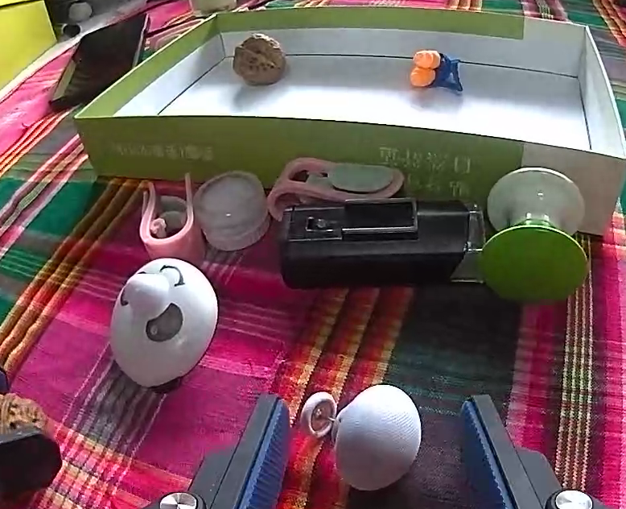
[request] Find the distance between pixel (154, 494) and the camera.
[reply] 12.0 centimetres
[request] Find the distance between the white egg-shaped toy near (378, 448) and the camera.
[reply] 10.3 centimetres
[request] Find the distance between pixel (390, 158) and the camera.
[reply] 17.3 centimetres
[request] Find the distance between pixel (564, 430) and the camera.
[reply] 11.5 centimetres
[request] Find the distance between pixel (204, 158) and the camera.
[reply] 20.6 centimetres
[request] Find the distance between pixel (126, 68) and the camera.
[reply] 33.8 centimetres
